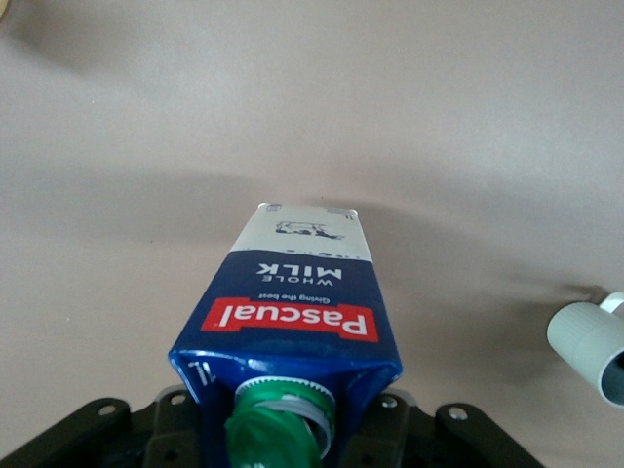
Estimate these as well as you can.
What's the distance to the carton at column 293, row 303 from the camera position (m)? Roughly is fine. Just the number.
0.14
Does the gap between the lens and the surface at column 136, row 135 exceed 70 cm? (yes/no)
No.
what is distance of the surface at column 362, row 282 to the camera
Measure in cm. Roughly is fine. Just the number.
16
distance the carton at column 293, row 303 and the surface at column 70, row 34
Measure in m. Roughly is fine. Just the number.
0.42
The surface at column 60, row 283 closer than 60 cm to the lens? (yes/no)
Yes.
